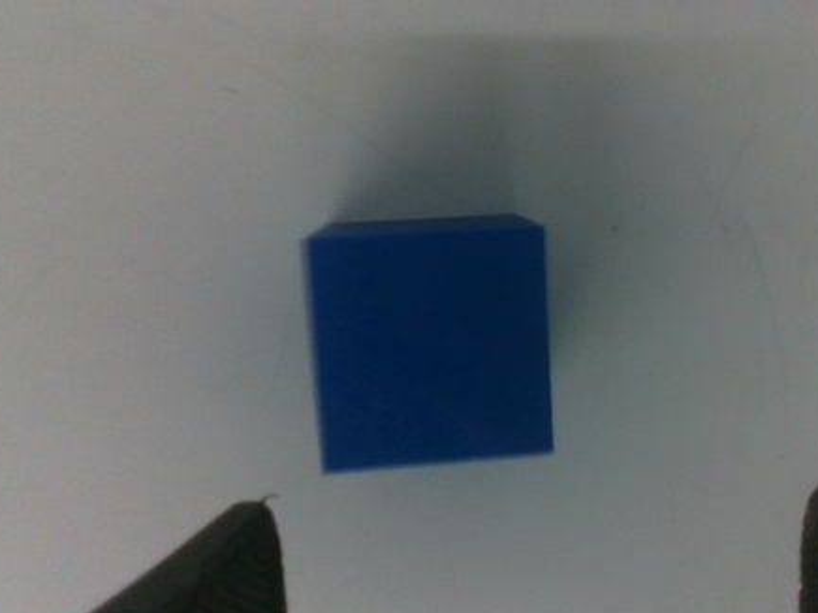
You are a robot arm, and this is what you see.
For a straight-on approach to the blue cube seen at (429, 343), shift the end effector 2 cm left and 1 cm up.
